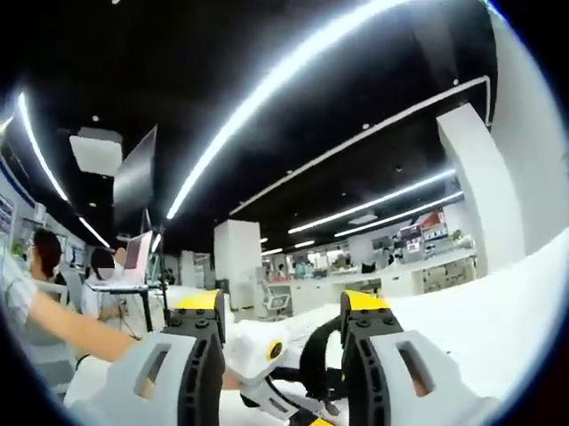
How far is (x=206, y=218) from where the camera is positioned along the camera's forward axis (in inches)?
192.30

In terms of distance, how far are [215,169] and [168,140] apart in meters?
1.071

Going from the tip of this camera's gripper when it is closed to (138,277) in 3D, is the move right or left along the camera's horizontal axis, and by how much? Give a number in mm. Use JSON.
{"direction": "left", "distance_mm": 644}

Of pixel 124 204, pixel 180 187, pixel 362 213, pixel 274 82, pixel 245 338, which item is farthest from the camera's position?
pixel 362 213

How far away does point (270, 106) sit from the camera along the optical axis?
2.149 m

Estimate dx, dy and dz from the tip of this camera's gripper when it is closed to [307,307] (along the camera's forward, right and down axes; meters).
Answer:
(2.506, 0.367, 1.423)

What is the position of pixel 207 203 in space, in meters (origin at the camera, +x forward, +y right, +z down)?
(4.244, -1.793, -0.206)

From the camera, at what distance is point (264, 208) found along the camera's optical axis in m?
4.722

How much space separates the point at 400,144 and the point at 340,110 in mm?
1325

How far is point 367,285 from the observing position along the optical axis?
8.819 feet

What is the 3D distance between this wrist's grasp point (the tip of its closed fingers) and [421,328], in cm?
49.0

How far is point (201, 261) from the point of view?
5154 mm

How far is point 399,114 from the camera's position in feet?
6.656

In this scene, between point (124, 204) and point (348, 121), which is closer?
point (124, 204)

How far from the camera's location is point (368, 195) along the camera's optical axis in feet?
13.764

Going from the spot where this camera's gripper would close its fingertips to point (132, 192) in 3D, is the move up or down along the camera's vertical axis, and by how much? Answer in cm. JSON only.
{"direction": "up", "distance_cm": 15.2}

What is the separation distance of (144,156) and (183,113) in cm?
180.9

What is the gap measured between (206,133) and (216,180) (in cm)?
126.7

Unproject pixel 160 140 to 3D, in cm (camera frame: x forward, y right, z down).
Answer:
(229.9, -188.2, -110.6)

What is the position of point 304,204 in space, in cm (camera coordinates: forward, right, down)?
(462.2, 53.6, -19.1)

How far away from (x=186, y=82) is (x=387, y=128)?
283.9cm

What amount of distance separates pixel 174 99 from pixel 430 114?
141.69 inches

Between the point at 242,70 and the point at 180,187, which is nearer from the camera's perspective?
the point at 242,70

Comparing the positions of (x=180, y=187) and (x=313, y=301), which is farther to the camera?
(x=180, y=187)

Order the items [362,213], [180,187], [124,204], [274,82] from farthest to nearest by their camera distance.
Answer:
[362,213], [180,187], [274,82], [124,204]

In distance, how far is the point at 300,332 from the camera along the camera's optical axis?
51.6 cm

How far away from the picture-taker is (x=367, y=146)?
2.785 m
